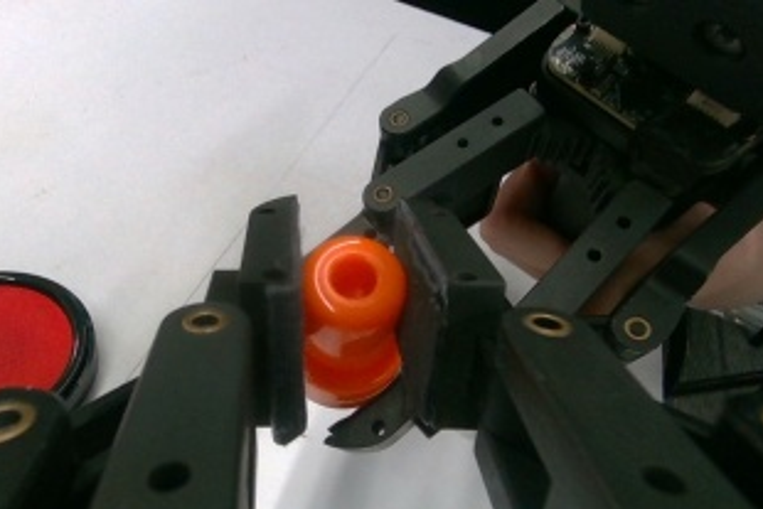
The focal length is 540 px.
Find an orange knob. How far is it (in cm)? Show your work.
Pixel: (355, 288)
Edges: (354, 237), (354, 404)
Apparent size = 404 - 237 = 167 px
Physical size ~ 3.3 cm
Distance from the camera = focal length * physical size / apparent size = 540 * 3.3 / 167 = 10.7 cm
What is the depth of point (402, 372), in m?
0.098
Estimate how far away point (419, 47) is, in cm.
38.9
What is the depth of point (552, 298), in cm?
11.4
